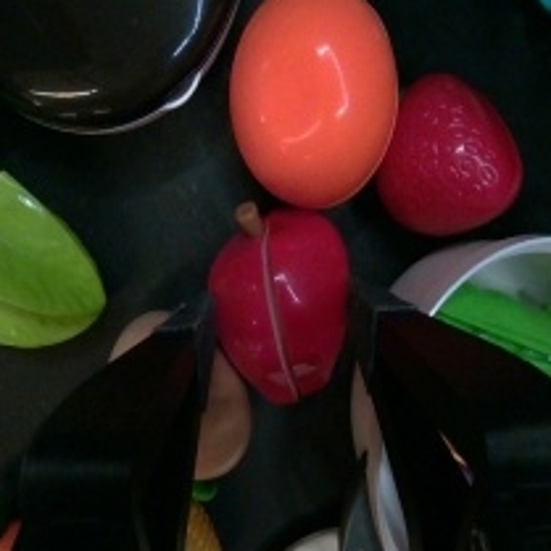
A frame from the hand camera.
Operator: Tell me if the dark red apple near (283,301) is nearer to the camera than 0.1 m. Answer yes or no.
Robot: no
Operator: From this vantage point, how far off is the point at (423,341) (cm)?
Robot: about 10.0 cm
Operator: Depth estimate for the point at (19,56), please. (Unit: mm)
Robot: about 133 mm
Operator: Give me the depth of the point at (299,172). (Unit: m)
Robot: about 0.142 m
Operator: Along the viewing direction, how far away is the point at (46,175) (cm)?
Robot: about 17.5 cm
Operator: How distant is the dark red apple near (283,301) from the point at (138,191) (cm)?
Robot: about 8.1 cm
